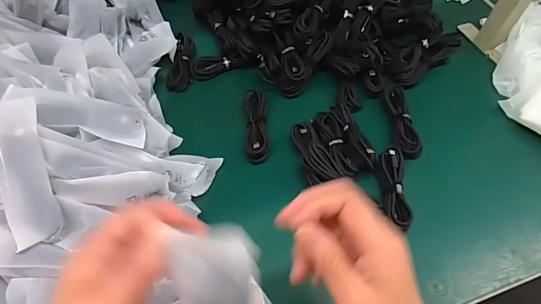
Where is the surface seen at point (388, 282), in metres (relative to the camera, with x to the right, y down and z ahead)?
(0.072, 0.080, 0.232)

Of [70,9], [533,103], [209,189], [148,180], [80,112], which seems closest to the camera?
[148,180]

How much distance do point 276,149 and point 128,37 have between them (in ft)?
1.004

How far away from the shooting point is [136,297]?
0.720 ft

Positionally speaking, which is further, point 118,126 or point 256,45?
point 256,45

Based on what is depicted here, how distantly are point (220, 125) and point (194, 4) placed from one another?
25.2cm

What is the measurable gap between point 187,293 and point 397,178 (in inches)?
11.85

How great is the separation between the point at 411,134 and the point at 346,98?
0.103 meters

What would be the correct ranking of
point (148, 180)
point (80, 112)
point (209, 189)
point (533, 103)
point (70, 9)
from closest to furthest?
point (148, 180) → point (80, 112) → point (209, 189) → point (533, 103) → point (70, 9)

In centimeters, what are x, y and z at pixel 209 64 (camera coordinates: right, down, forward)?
(-9.5, -13.6, 57.3)

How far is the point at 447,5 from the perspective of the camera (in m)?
0.691

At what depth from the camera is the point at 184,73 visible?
1.846 ft

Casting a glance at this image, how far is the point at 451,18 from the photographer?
677 mm

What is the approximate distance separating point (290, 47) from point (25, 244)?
41.7 centimetres

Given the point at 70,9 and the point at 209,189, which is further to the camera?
the point at 70,9

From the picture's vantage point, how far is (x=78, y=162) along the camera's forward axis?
365mm

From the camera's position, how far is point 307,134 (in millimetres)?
491

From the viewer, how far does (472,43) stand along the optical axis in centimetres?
62.9

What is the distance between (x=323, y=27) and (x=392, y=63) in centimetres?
11.7

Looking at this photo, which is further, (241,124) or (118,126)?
(241,124)

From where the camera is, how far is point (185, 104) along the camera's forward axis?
1.816 ft

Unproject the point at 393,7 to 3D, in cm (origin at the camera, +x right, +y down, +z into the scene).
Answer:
(20.4, -24.0, 62.7)

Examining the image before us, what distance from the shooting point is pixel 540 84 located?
52.8 centimetres
